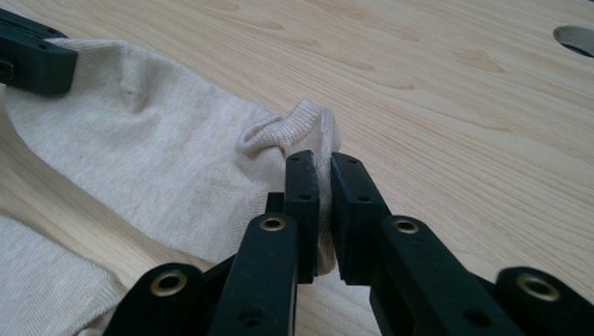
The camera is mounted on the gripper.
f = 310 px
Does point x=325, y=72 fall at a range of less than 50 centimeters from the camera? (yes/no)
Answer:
yes
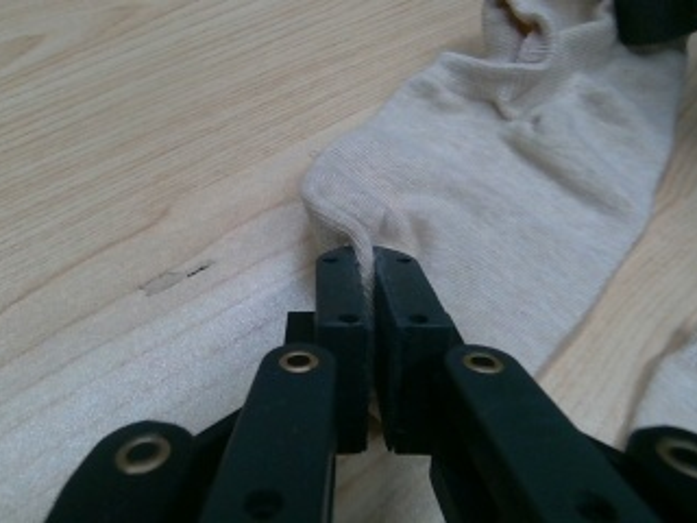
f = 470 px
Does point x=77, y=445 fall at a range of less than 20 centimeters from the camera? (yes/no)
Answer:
yes
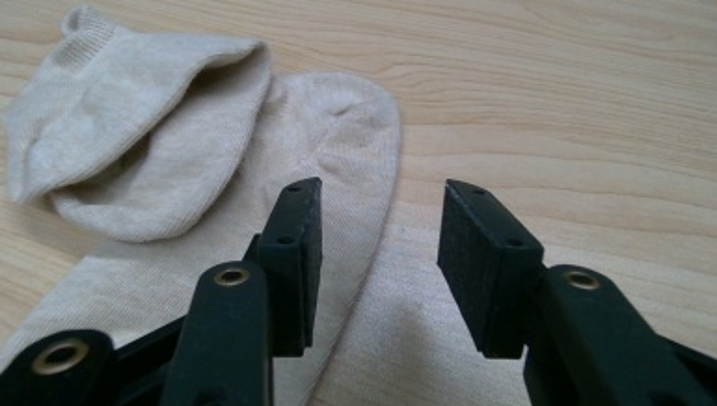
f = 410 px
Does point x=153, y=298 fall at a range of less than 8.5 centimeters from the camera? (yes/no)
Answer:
no
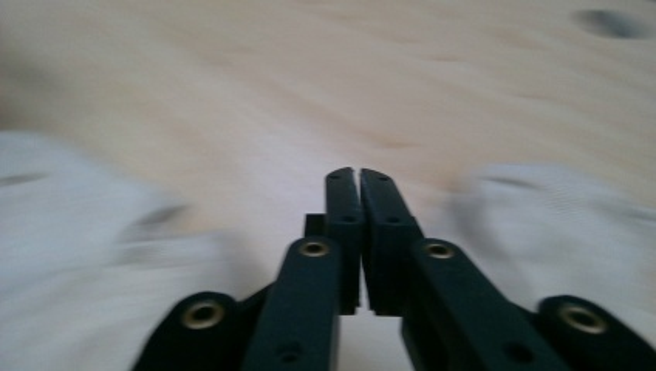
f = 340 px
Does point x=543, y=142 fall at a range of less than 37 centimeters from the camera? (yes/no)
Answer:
yes
